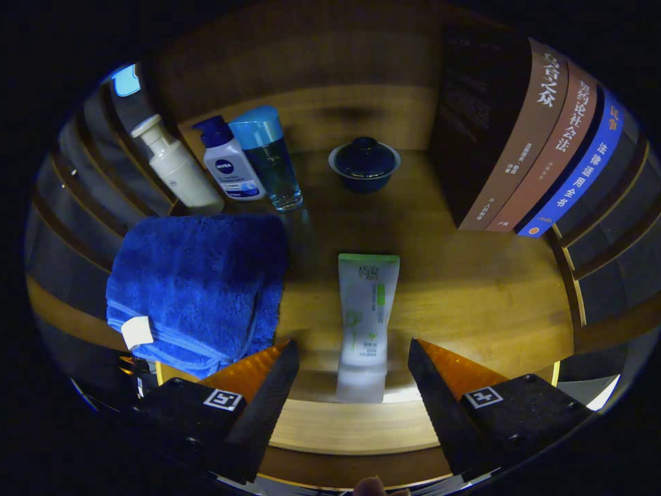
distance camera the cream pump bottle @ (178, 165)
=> About 7 in
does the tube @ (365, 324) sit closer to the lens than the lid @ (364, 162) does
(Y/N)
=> Y
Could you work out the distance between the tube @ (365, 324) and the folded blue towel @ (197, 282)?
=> About 5 in
